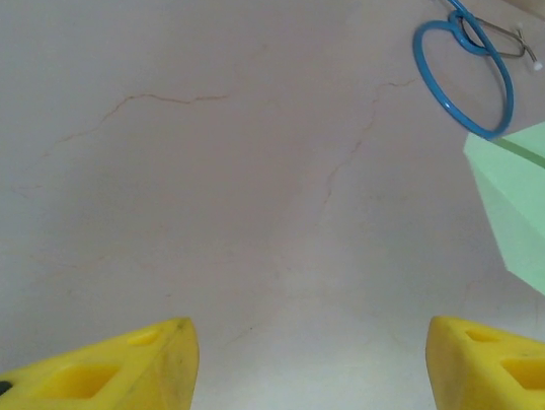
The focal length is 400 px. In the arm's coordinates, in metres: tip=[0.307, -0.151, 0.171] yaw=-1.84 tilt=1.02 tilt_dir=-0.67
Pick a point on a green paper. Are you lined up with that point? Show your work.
Green paper: at (544, 180)
Spot straight below the gripper: (156, 362)
Gap right in the picture ≈ 0.193 m
Gap up in the picture ≈ 0.104 m
Picture right, in the arm's axes = (cos(yaw), sin(yaw)) = (cos(-1.84), sin(-1.84)) = (-0.266, -0.964)
Picture up, in the arm's axes = (-sin(yaw), cos(yaw)) = (0.964, -0.266)
Move = gap right × picture right + gap up × picture up = 0.193 × (-0.266, -0.964) + 0.104 × (0.964, -0.266) = (0.049, -0.214) m
Goal = tip + move = (0.307, -0.151) + (0.049, -0.214) = (0.356, -0.365) m
Length of the move = √(0.049² + (-0.214)²) = 0.220 m
Lined up (within 0.02 m)? 0.220 ≥ 0.02, so no
